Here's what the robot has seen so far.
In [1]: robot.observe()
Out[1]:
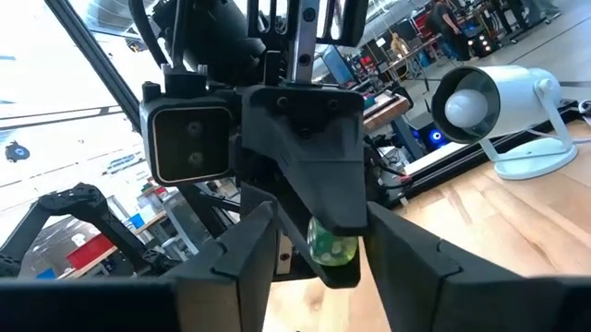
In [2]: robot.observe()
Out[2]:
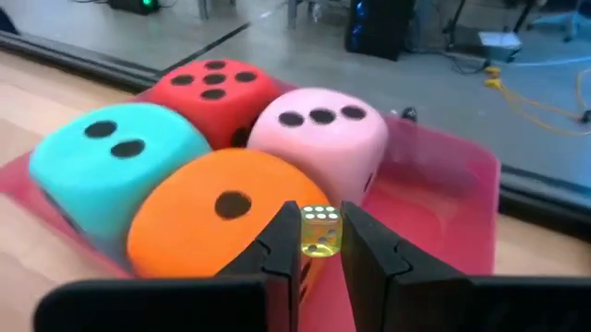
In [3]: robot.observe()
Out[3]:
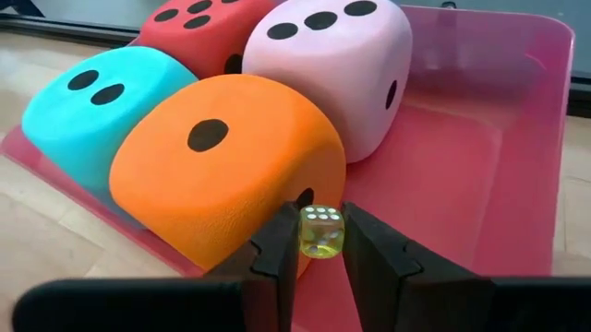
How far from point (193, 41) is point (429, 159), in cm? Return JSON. {"value_cm": 15.3}
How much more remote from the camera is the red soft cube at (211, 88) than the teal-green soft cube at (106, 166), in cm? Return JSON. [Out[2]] {"value_cm": 6.0}
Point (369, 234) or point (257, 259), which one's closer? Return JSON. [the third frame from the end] {"value": "point (257, 259)"}
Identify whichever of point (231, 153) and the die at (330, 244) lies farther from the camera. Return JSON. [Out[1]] {"value": "point (231, 153)"}
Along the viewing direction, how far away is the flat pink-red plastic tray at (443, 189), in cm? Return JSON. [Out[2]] {"value_cm": 24.1}
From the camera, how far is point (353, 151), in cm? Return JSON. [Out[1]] {"value_cm": 12.3}
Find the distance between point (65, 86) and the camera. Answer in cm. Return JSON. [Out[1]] {"value_cm": 334.1}
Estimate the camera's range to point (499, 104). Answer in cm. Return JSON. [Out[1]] {"value_cm": 37.6}
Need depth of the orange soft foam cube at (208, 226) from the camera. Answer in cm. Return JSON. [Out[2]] {"value_cm": 12.5}
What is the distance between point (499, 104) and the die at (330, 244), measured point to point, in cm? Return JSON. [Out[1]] {"value_cm": 37.5}
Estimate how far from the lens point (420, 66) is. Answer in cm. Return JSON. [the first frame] {"value_cm": 457.3}
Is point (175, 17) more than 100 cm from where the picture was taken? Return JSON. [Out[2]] {"value": true}
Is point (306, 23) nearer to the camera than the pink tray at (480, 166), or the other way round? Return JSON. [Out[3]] {"value": "point (306, 23)"}
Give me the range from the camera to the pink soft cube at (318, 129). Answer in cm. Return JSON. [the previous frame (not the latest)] {"value_cm": 17.5}
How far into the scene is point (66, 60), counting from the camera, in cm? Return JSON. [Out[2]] {"value_cm": 37.3}
